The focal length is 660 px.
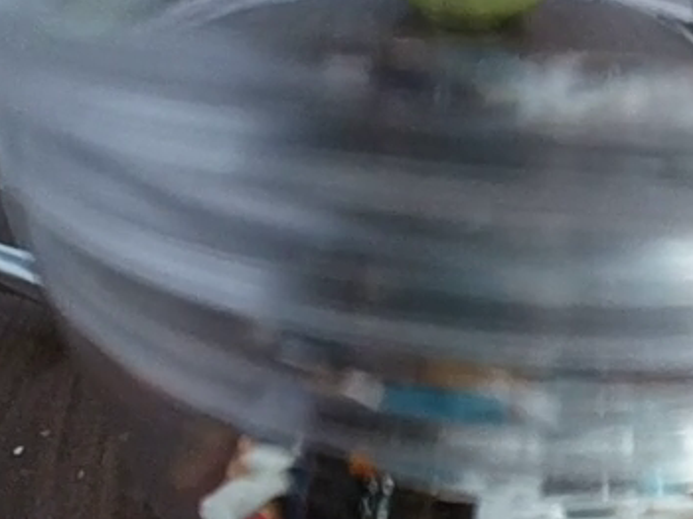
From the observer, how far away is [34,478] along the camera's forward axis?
0.441 feet

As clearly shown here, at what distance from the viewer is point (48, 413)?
148mm

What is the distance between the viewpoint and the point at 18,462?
0.451 feet

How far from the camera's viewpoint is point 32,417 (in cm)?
14.8

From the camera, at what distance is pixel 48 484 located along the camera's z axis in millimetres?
134
